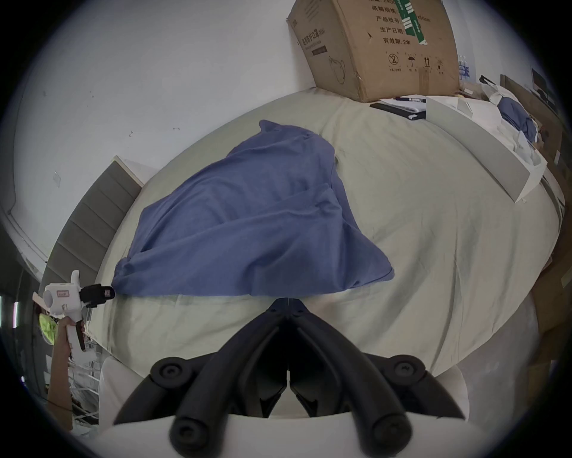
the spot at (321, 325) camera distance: 7.2 centimeters
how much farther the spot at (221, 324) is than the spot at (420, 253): 3.6 centimeters
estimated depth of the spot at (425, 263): 12.7 centimeters
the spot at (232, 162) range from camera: 36.8 centimeters
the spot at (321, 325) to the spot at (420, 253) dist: 13.5 centimeters
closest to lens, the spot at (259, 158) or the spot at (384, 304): the spot at (384, 304)
